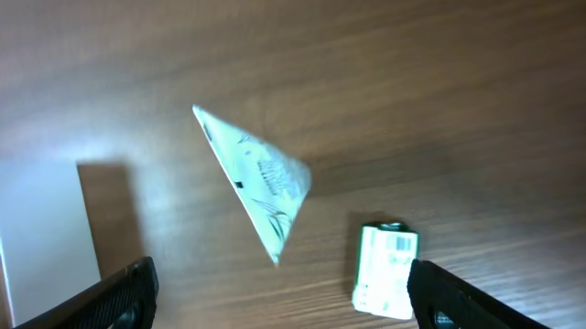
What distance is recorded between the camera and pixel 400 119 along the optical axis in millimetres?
324

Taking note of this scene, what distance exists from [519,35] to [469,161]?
14.6cm

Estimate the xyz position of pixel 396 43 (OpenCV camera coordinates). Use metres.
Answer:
(0.119, -0.134, 0.329)

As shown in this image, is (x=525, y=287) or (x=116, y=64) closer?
(x=525, y=287)

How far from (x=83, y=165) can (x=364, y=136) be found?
341 millimetres

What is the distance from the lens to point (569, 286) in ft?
0.974

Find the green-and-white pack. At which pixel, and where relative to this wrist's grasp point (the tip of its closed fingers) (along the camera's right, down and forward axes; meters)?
[386, 272], offset (0.096, 0.074, 0.198)

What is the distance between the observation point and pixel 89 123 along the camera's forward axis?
0.367 m

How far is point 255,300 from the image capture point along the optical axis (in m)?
0.332

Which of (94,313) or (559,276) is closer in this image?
(94,313)

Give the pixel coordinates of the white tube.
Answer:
(259, 181)

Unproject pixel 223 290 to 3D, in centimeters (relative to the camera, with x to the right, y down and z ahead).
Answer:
(-7.5, 14.4, 33.7)

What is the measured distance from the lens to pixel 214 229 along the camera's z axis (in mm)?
341

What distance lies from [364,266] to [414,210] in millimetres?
81

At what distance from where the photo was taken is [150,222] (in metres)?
0.350

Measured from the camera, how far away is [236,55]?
349 millimetres

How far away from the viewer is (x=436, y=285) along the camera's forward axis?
0.258ft

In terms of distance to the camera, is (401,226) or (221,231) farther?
(221,231)

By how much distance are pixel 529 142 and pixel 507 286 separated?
152 millimetres
